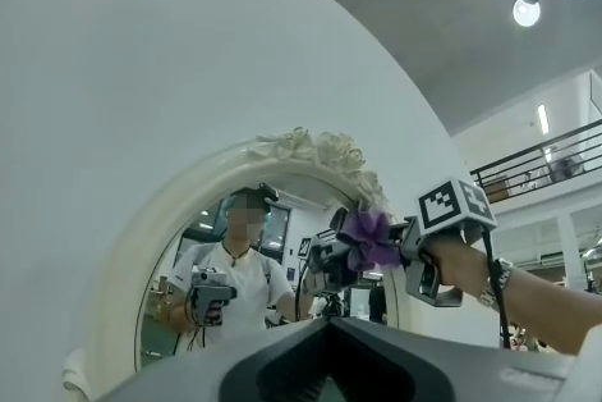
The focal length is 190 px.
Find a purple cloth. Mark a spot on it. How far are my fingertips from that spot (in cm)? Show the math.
Where the fingertips would meet: at (334, 316), depth ≈ 11.0 cm
Purple cloth: at (366, 228), depth ≈ 35.2 cm
Ahead = object depth − fingertip depth = 35.2 − 11.0 = 24.2 cm
Right of the fingertips ≈ 7.5 cm
Down from the fingertips ≈ -5.1 cm
Total distance = √(ahead² + right² + down²) = √(24.2² + 7.5² + (-5.1)²) = 25.8 cm
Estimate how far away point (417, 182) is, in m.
0.547
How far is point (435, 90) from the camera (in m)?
3.474
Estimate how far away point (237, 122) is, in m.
0.257
